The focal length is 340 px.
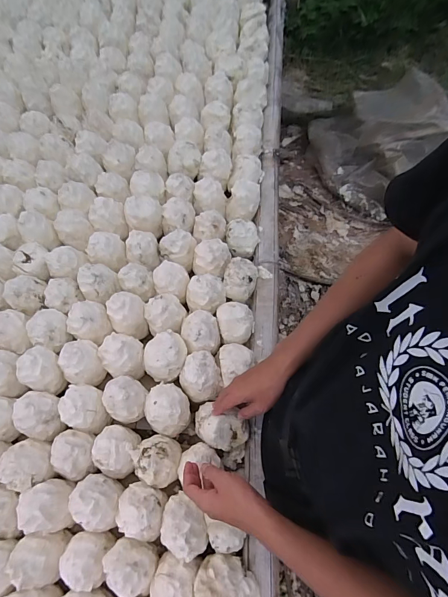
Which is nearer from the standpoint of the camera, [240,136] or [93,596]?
[93,596]

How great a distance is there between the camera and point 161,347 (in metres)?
0.654

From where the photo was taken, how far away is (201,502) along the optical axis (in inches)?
18.02

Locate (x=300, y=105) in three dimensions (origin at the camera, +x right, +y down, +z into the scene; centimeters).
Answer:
(35.4, -89.9, 173.6)

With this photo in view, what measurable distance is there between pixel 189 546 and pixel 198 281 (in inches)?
18.63

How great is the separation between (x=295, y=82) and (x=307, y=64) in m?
0.135

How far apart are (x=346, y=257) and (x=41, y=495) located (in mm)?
1355

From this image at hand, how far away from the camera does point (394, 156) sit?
4.953ft

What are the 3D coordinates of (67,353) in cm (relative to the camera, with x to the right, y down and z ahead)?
(-30.0, 10.7, 62.1)

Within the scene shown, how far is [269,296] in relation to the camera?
740 mm

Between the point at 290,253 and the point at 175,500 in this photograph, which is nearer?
the point at 175,500

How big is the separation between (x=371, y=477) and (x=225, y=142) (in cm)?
82.7

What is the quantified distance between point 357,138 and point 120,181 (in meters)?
1.218

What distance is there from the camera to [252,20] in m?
1.057

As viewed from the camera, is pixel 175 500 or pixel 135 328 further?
pixel 135 328

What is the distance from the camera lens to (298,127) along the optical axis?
1814mm

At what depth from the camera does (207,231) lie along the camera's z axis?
0.776 m

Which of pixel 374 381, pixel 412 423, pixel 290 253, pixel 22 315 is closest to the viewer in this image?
pixel 412 423

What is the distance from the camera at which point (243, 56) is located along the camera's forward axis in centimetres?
101.3

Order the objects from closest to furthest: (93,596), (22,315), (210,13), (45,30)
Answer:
(93,596), (22,315), (45,30), (210,13)

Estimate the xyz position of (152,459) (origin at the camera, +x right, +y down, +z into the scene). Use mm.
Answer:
(-124, 281, 556)

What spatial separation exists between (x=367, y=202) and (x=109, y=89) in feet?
3.709

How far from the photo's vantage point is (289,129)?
181.6cm
